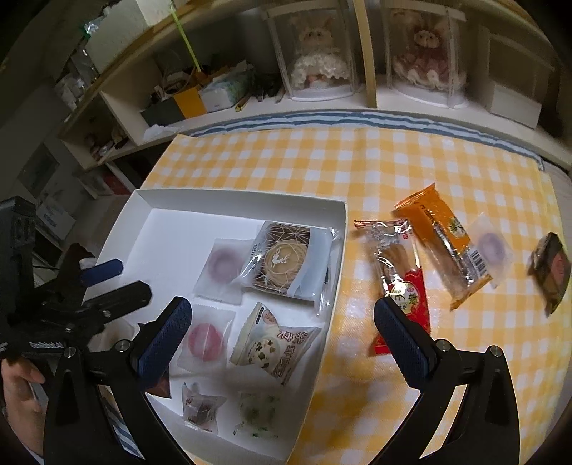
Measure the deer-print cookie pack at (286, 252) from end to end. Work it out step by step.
True size ≈ 6.4 cm
Opposite edges: (278, 294), (293, 224)
Size in the image = sqrt((293 - 278)^2 + (294 - 224)^2) = 72 px
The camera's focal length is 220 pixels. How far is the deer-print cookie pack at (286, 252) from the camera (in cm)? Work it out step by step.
Depth = focal length * true size / size in the image = 220 * 6.4 / 72 = 19.6 cm
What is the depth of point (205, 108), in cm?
46.6
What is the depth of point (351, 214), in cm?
22.7
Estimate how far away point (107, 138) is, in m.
0.75
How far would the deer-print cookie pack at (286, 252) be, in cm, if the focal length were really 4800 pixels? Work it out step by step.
Depth = focal length * true size / size in the image = 4800 * 6.4 / 72 = 426.7 cm
